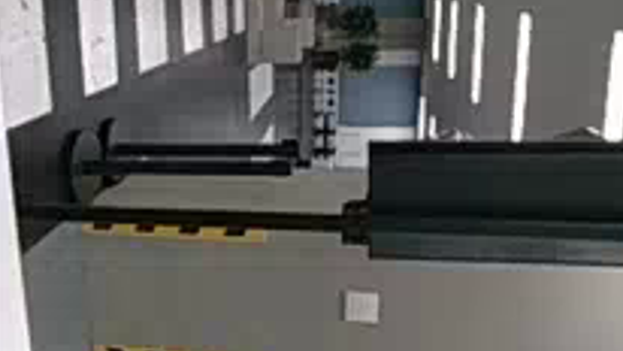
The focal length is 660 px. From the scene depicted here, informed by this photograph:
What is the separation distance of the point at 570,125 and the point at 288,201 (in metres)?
3.072

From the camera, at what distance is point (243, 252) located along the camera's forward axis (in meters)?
2.649

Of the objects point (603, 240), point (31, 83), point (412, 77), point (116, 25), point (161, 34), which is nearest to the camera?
point (603, 240)

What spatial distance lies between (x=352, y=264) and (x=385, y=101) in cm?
1085.2

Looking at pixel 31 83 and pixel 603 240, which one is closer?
pixel 603 240

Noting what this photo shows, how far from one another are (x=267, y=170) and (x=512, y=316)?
1058 millimetres

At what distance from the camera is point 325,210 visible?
2.737 metres

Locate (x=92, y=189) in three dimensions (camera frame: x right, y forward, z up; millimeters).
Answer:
(-944, 2713, -61)

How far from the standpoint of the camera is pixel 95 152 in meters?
2.718

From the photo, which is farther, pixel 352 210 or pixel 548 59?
pixel 548 59

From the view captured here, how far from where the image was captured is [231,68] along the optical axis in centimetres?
591.0

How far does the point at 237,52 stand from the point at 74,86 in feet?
11.968

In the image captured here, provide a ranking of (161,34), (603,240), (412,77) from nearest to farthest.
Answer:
(603,240), (161,34), (412,77)

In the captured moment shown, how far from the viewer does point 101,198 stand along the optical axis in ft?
9.184

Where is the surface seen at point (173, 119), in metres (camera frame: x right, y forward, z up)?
(-0.879, 4.075, 0.356)

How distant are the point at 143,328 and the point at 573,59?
151.60 inches

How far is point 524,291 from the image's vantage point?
2596 millimetres

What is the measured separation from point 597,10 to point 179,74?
2.816 meters

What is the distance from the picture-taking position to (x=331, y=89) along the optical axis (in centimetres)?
1314.9

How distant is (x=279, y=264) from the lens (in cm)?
265.1

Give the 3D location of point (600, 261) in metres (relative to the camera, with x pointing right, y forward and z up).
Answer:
(0.750, 1.910, -0.226)

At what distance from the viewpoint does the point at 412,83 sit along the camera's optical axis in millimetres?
13150

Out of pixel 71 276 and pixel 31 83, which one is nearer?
pixel 31 83
